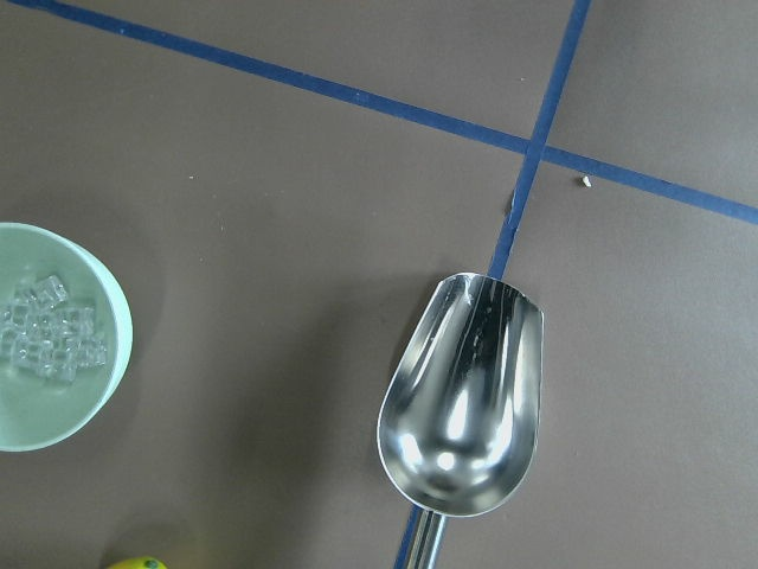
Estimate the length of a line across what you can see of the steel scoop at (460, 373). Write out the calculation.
Physical size ≈ 15.3 cm
Endpoints: (452, 515), (467, 274)
Size in pixels = sqrt((467 - 452)^2 + (515 - 274)^2) = 241 px
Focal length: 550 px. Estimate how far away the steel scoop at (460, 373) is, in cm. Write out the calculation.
Depth = focal length * physical size / size in pixels = 550 * 15.3 / 241 = 34.9 cm
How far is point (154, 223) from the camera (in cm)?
37.2
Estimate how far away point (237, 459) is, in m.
0.375
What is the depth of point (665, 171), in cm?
36.0
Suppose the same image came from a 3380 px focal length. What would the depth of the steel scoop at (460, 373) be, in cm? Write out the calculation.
Depth = focal length * physical size / size in pixels = 3380 * 15.3 / 241 = 214.6 cm
